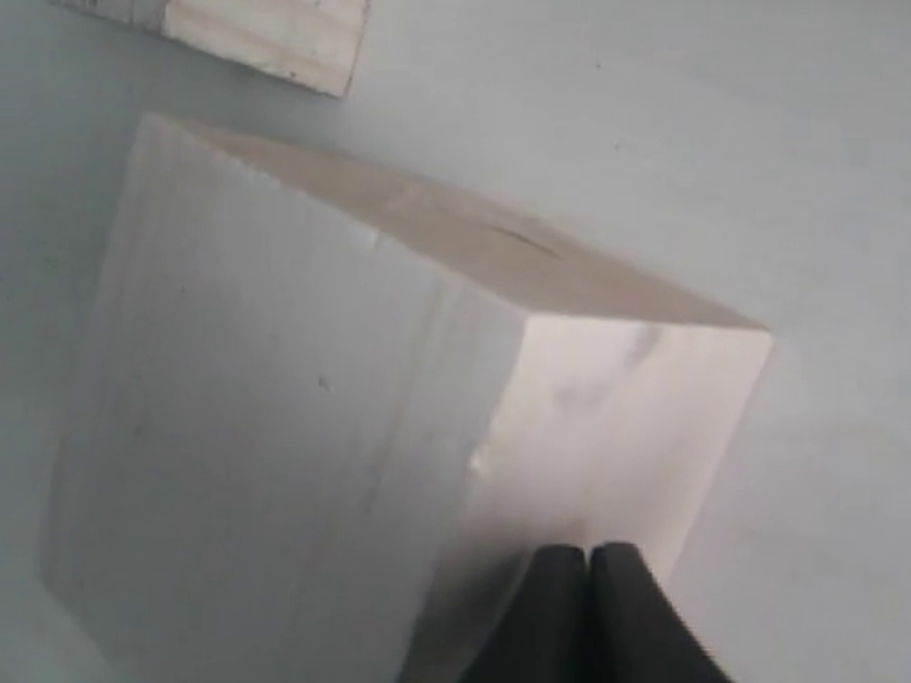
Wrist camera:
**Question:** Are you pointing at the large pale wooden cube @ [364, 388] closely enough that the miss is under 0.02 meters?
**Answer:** no

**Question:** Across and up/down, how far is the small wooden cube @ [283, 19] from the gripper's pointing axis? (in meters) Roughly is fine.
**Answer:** left 0.07 meters; up 0.08 meters

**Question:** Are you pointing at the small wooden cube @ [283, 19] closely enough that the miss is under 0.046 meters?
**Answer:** no

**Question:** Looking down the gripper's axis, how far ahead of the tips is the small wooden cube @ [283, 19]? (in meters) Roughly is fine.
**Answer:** 0.12 meters

